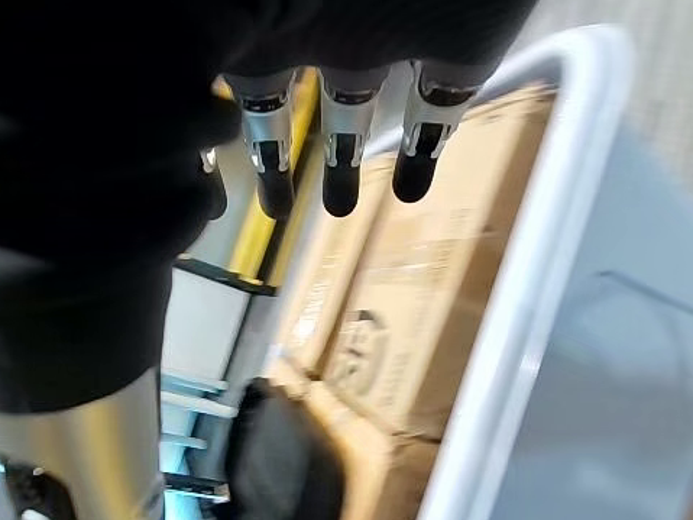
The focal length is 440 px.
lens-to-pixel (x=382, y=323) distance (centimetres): 37
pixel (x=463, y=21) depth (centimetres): 7
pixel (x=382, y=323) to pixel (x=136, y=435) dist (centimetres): 30
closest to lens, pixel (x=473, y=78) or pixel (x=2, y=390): pixel (x=2, y=390)
